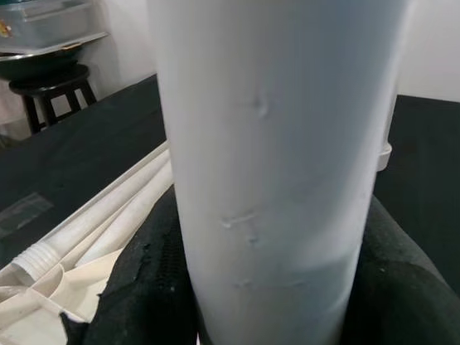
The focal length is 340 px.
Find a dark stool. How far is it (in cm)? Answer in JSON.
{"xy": [61, 84], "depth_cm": 91.6}
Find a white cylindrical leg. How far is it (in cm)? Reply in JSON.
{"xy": [277, 42], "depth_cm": 4.8}
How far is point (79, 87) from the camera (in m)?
0.950
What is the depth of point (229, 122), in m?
0.053
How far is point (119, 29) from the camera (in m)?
0.937
